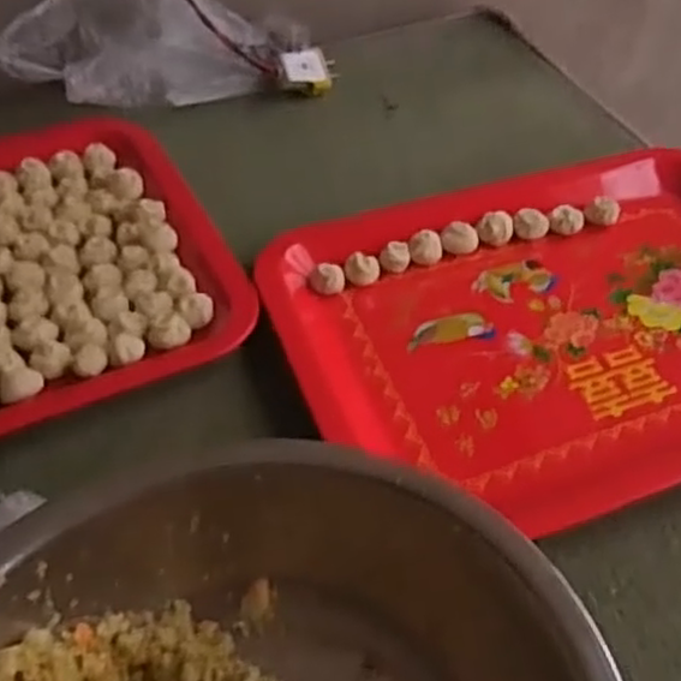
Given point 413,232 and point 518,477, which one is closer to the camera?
point 518,477

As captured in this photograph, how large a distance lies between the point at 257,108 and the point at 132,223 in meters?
0.181

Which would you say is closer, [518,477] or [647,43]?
[518,477]

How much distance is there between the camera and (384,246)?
581 mm

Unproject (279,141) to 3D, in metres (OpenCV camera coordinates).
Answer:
(-0.047, -0.159, 0.681)

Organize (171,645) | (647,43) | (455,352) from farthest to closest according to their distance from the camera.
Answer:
(647,43), (455,352), (171,645)

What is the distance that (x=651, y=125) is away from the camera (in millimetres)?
1067

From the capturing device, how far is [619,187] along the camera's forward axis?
0.631m

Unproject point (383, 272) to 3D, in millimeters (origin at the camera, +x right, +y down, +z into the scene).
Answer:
(31, -47, 580)

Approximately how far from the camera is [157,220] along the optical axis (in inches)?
23.00

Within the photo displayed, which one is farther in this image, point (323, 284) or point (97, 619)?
point (323, 284)

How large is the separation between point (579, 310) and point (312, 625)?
0.276 metres

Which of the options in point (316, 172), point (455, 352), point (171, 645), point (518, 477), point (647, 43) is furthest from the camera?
point (647, 43)

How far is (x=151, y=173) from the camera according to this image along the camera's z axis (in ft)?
2.084

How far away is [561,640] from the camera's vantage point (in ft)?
1.098

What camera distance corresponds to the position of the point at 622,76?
3.323 ft

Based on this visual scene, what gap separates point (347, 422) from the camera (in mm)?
477

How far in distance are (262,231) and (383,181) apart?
0.370 feet

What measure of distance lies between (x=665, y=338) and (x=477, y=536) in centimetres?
24.8

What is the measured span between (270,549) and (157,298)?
8.04 inches

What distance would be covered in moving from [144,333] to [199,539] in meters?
0.166

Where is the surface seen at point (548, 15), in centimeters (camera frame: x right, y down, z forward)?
(22.6, -35.3, 89.3)

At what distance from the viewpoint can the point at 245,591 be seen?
16.42 inches
